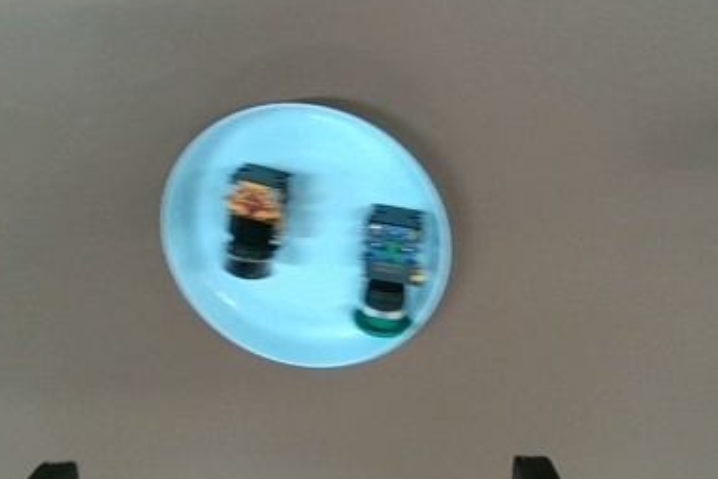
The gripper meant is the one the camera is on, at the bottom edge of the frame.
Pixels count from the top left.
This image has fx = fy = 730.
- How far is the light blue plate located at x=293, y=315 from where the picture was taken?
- 49.9 cm
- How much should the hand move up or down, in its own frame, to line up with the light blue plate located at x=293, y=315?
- down 4.8 cm
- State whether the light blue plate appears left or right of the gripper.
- left
